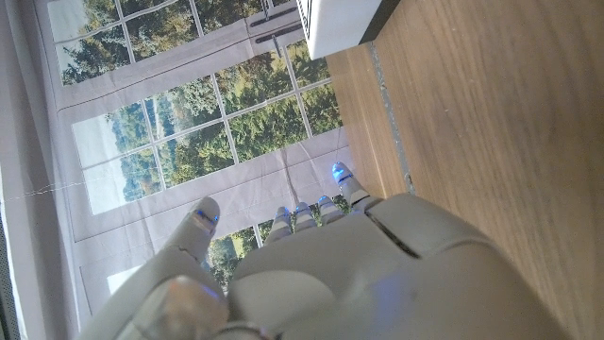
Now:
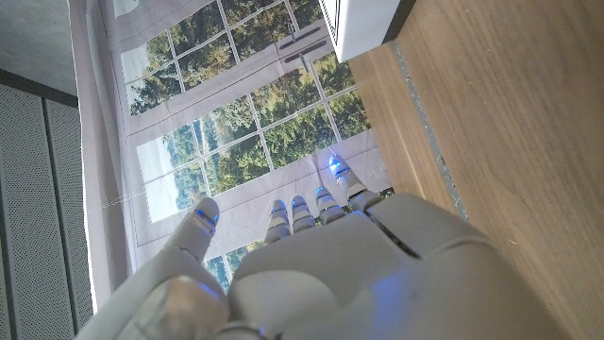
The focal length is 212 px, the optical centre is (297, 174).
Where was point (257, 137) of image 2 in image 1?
[221, 125]
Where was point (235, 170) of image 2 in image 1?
[194, 160]
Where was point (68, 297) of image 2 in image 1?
out of view
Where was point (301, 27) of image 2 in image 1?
[275, 4]
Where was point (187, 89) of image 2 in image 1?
[138, 59]
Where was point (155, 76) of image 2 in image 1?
[95, 38]
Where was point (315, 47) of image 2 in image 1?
[290, 30]
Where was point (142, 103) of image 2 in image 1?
[78, 70]
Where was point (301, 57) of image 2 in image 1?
[274, 39]
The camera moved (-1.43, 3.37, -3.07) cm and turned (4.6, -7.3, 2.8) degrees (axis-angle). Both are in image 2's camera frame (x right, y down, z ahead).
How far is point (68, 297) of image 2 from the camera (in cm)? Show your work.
Same point in image 1: out of view, so can't triangulate
Estimated depth ~ 97.0 cm
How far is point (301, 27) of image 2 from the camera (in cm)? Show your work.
Same point in image 1: (275, 4)
Lens distortion: small, but non-square pixels can throw off triangulation
Estimated depth ~ 61.3 cm
